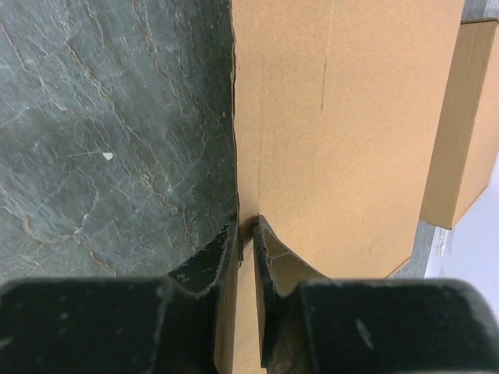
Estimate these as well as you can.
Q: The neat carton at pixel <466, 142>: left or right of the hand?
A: Right.
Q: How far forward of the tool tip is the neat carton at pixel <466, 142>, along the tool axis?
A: 0.192 metres.
